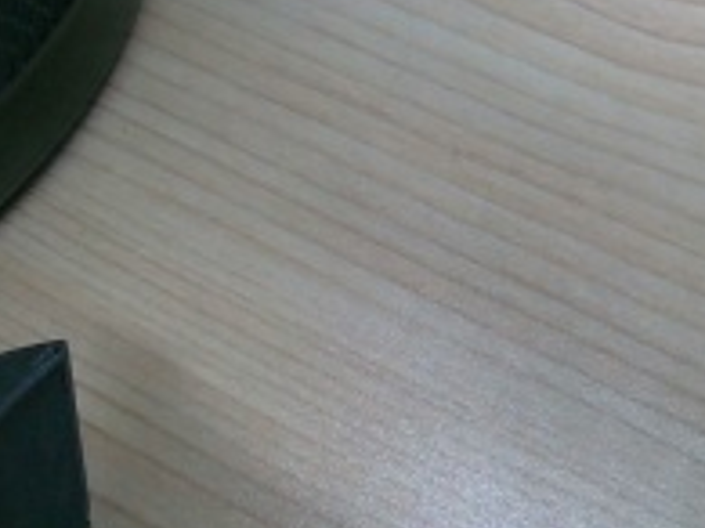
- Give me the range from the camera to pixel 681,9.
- roughly 6 inches
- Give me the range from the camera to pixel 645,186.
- roughly 5 inches
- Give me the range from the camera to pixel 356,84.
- roughly 6 inches
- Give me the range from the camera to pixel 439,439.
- roughly 4 inches
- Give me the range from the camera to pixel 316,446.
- roughly 4 inches
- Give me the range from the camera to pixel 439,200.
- roughly 5 inches
